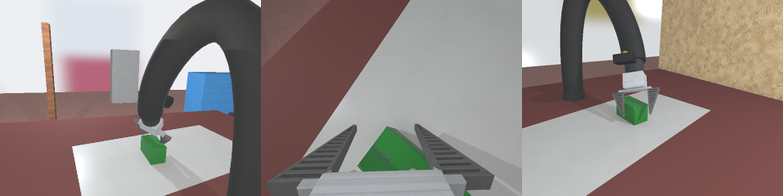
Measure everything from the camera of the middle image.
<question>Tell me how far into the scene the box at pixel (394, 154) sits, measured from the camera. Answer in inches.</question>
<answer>4.4 inches.</answer>
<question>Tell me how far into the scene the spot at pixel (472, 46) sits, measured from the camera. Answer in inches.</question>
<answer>7.6 inches.</answer>
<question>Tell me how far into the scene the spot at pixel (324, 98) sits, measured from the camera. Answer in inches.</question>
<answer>8.8 inches.</answer>
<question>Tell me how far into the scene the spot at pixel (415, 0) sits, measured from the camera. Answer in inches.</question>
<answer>10.0 inches.</answer>
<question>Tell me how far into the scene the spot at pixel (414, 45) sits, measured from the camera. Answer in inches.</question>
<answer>8.5 inches.</answer>
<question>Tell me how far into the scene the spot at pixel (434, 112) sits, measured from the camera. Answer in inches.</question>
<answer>6.8 inches.</answer>
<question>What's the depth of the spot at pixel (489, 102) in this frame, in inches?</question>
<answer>6.3 inches.</answer>
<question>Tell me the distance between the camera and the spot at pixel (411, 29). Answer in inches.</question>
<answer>9.1 inches.</answer>
